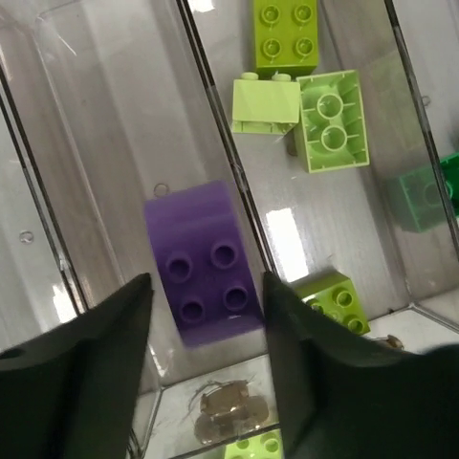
Vertical direction of the purple lego near (193, 231) from the green brick near (285, 23) in the frame: down
direction to move the green brick near (285, 23) to reach the purple lego near (193, 231), left or right: left
